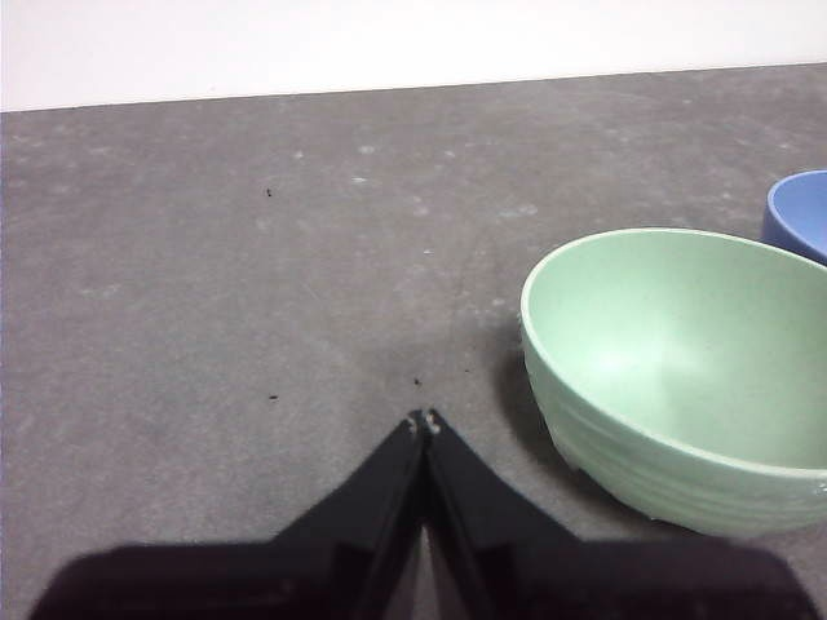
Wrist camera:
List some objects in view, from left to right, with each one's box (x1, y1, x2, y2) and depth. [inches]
light green bowl: [521, 229, 827, 536], 11.6 in
blue bowl: [761, 170, 827, 266], 13.5 in

